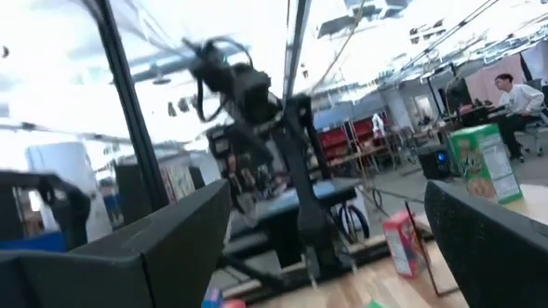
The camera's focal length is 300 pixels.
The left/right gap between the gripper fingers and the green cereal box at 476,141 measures 26.0 centimeters to the right.
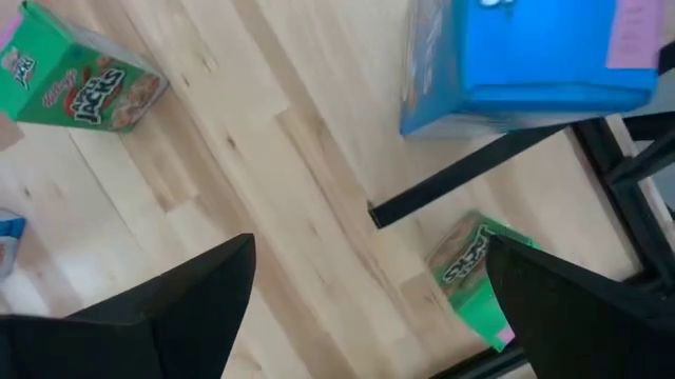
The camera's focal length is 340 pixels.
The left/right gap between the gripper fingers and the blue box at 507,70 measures 3.0 centimeters to the right.
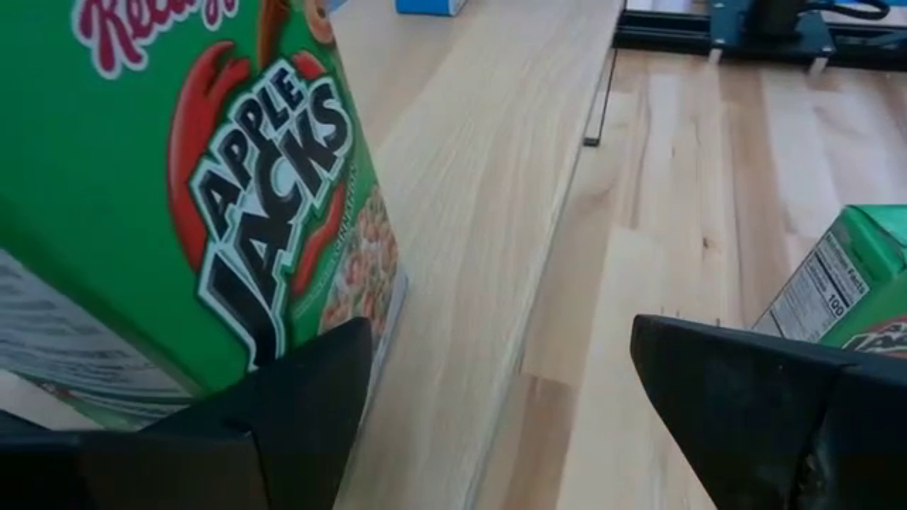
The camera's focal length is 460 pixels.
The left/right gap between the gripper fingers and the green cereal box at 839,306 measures 17.1 centimeters to the right.
